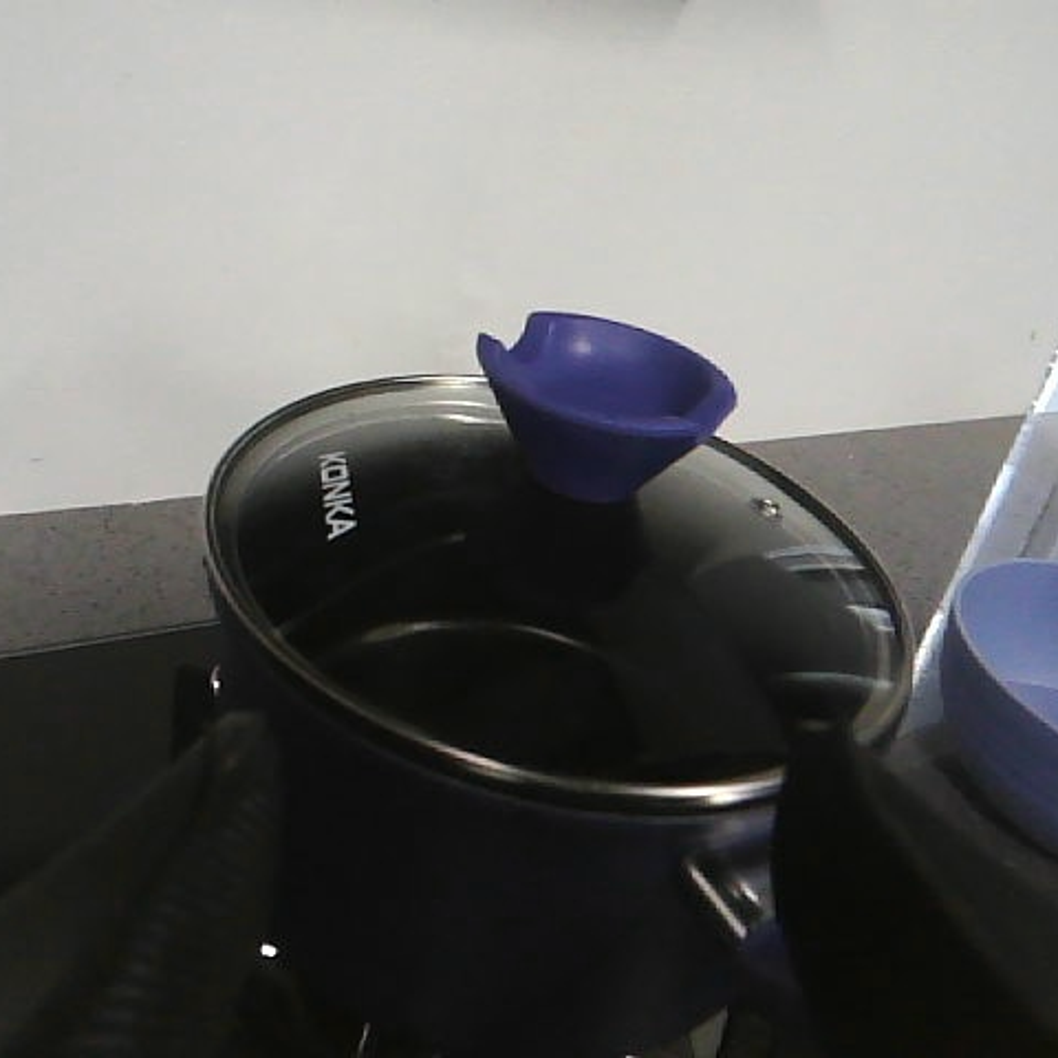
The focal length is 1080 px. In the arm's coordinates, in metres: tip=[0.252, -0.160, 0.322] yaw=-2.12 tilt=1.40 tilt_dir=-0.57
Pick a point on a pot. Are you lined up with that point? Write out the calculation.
Pot: pixel (642, 644)
Where the gripper would land, going straight down: below the picture
Offset right in the picture ≈ 0.035 m
Offset up in the picture ≈ 0.104 m
Picture right, in the arm's axes = (cos(yaw), sin(yaw)) = (cos(-2.12), sin(-2.12)) = (-0.522, -0.853)
Picture up, in the arm's axes = (-sin(yaw), cos(yaw)) = (0.853, -0.522)
Move = offset right × picture right + offset up × picture up = 0.035 × (-0.522, -0.853) + 0.104 × (0.853, -0.522) = (0.070, -0.084) m
New position = tip + move = (0.252, -0.160) + (0.070, -0.084) = (0.322, -0.244) m
Length of the move = √(0.070² + (-0.084)²) = 0.109 m
Lined up (within 0.02 m)? 0.109 ≥ 0.02, so no
